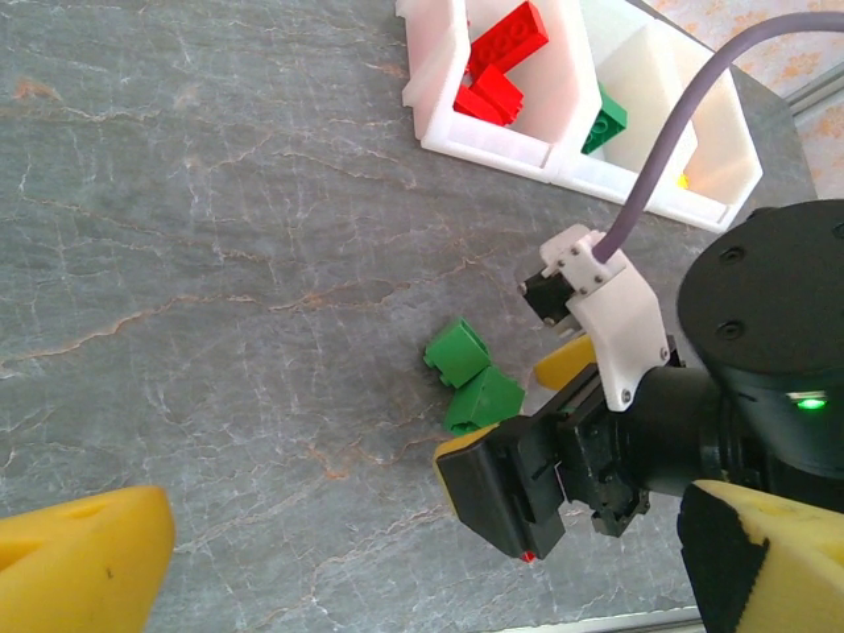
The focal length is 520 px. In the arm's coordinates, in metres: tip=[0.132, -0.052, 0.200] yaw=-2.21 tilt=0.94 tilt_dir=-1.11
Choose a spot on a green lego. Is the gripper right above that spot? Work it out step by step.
Green lego: at (458, 352)
Where the gripper would land: (216, 509)
Error right in the image ≈ 0.130 m
Error up in the image ≈ 0.092 m
Image right, in the arm's axes = (cos(yaw), sin(yaw)) = (cos(-2.21), sin(-2.21)) = (-0.597, -0.803)
Image up, in the arm's axes = (-sin(yaw), cos(yaw)) = (0.803, -0.597)
Move = error right · image right + error up · image up = 0.130 · (-0.597, -0.803) + 0.092 · (0.803, -0.597) = (-0.004, -0.159) m
Target = tip + move = (0.132, -0.052) + (-0.004, -0.159) = (0.128, -0.211) m
Length of the move = √((-0.004)² + (-0.159)²) = 0.159 m
Lined up (within 0.02 m)? 0.159 ≥ 0.02, so no
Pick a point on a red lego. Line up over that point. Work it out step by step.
Red lego: at (517, 36)
Where the gripper would land: (216, 509)
Error right in the image ≈ 0.177 m
Error up in the image ≈ 0.355 m
Image right, in the arm's axes = (cos(yaw), sin(yaw)) = (cos(-2.21), sin(-2.21)) = (-0.597, -0.803)
Image up, in the arm's axes = (-sin(yaw), cos(yaw)) = (0.803, -0.597)
Move = error right · image right + error up · image up = 0.177 · (-0.597, -0.803) + 0.355 · (0.803, -0.597) = (0.179, -0.354) m
Target = tip + move = (0.132, -0.052) + (0.179, -0.354) = (0.311, -0.406) m
Length of the move = √(0.179² + (-0.354)²) = 0.397 m
Lined up already (within 0.02 m)? 0.397 ≥ 0.02, so no
